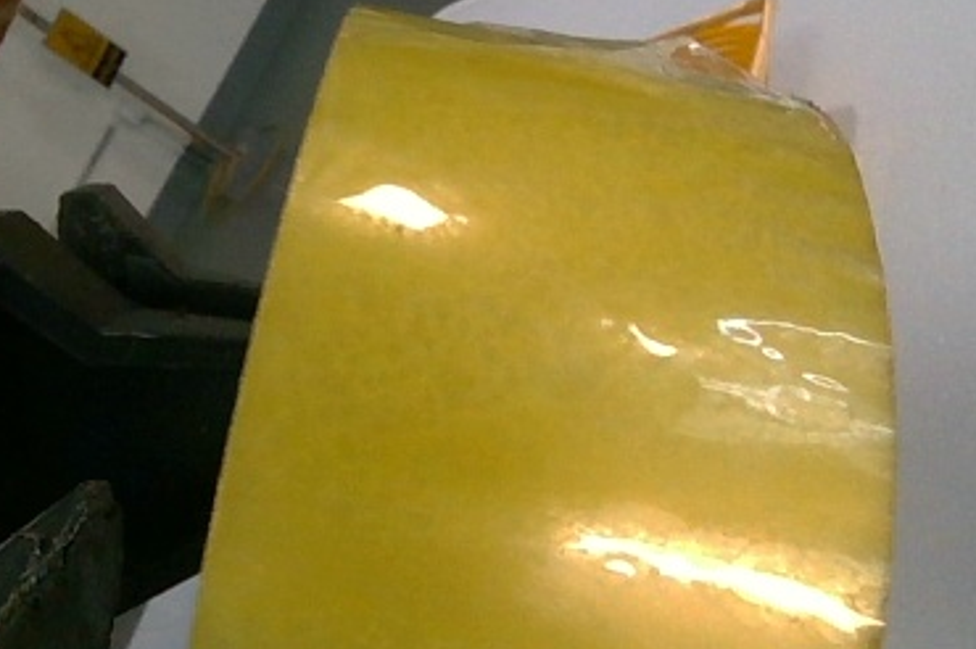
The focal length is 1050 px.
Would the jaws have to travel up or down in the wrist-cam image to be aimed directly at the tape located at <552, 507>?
Up.
